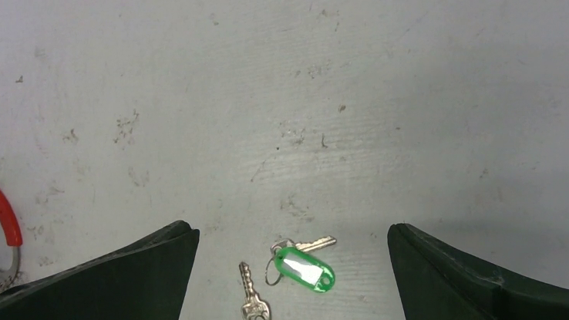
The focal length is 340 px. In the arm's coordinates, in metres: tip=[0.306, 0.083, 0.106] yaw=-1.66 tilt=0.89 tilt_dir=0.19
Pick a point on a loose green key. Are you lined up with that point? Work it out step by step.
Loose green key: pixel (303, 267)
Spot straight below the gripper: (337, 205)
Offset right in the image: about -0.024 m
Offset up in the image: about -0.048 m
Image right, in the arm's axes = (cos(yaw), sin(yaw)) = (cos(-1.66), sin(-1.66)) = (-0.089, -0.996)
Image up, in the arm's axes = (-sin(yaw), cos(yaw)) = (0.996, -0.089)
Move = offset right * image right + offset up * image up = -0.024 * (-0.089, -0.996) + (-0.048) * (0.996, -0.089) = (-0.046, 0.028) m
New position = tip + move = (0.306, 0.083) + (-0.046, 0.028) = (0.260, 0.111) m
Distance to move = sqrt((-0.046)^2 + 0.028^2) = 0.054 m
Lined up (within 0.02 m)? 0.054 >= 0.02, so no
